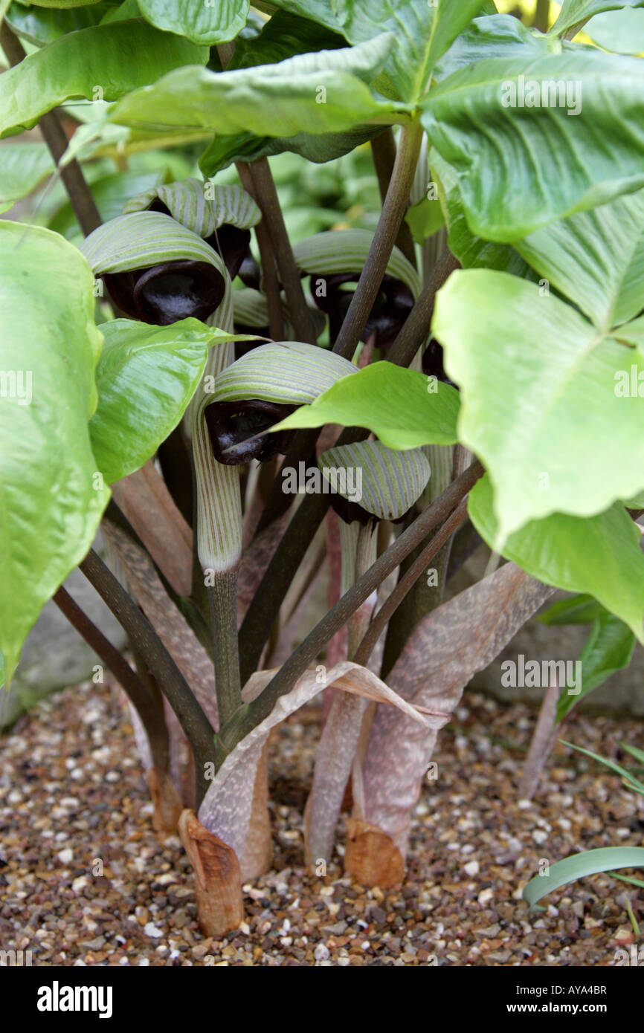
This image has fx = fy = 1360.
I'd like to know the distance between the spot at [462, 308] and the papery sheath at stem base at [213, 877]. Answer in inches. Digits only. Answer: 13.3
Report the depth value at the striped green spathe at [281, 374]. Answer in inches. Digits only. Answer: 22.0
I need to know which is nearer the camera, the spot at [462, 308] or the papery sheath at stem base at [213, 877]. Answer: spot at [462, 308]
